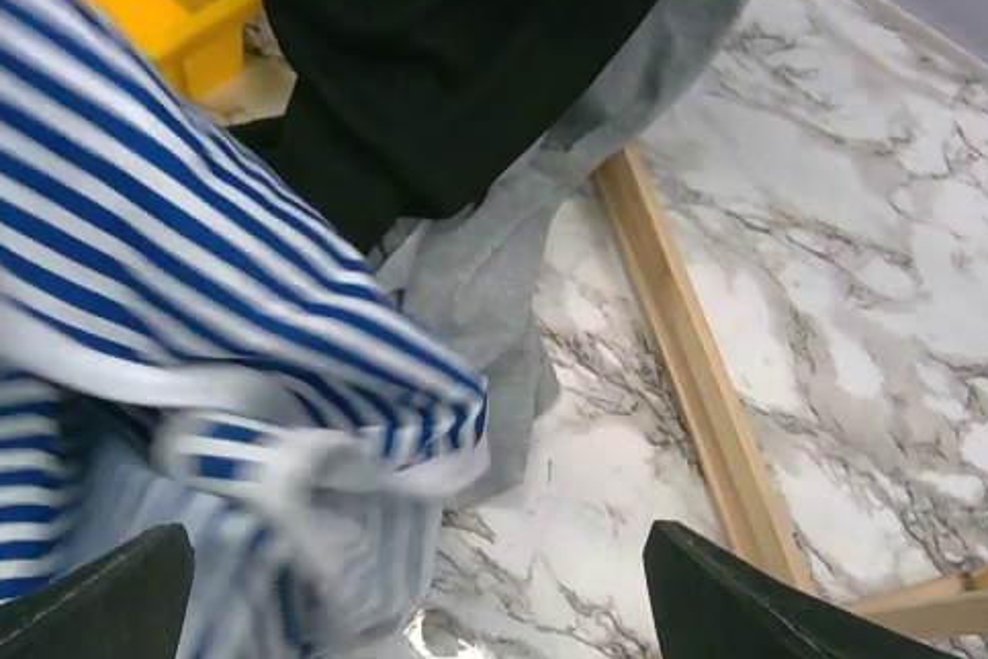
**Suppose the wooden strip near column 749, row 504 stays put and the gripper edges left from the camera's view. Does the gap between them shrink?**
No

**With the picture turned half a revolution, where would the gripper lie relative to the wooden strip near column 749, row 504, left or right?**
Right

